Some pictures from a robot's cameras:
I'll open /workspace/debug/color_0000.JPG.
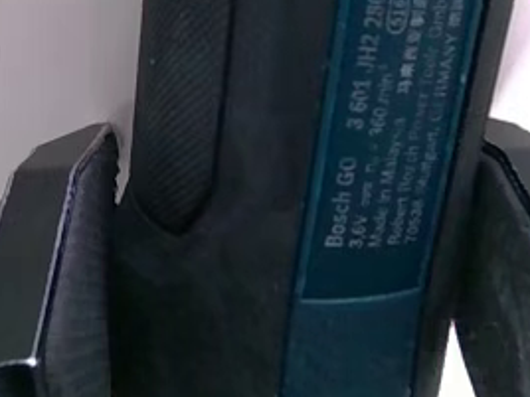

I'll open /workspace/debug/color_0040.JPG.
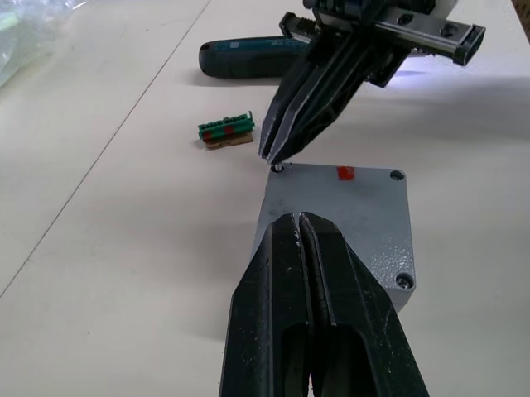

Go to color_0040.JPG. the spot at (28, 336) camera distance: 0.205 m
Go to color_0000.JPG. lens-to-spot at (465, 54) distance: 0.069 m
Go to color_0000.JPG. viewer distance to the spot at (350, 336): 0.079 m
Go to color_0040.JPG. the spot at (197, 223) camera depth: 0.244 m
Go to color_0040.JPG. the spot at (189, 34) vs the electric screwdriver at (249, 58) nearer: the electric screwdriver at (249, 58)
